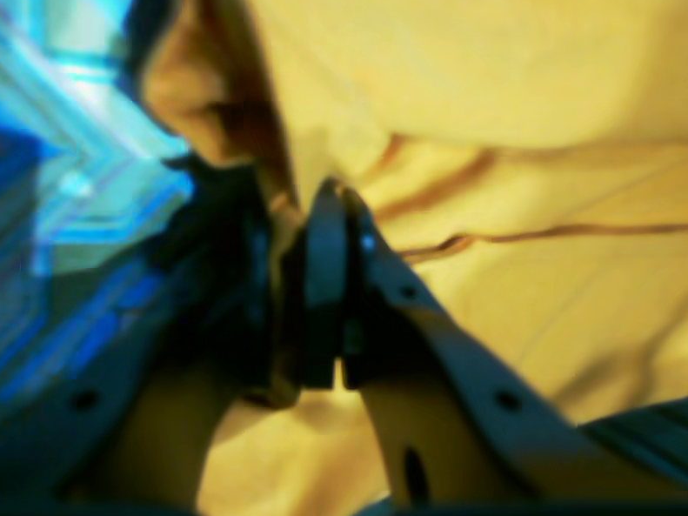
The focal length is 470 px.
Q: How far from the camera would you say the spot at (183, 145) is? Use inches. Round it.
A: ~4 in
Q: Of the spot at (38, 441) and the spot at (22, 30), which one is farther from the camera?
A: the spot at (22, 30)
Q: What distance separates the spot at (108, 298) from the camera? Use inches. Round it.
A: ~4 in
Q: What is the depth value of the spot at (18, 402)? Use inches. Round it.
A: ~4 in
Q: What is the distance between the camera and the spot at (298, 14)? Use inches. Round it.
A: ~4 in
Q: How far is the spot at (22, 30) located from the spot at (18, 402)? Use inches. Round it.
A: ~3 in
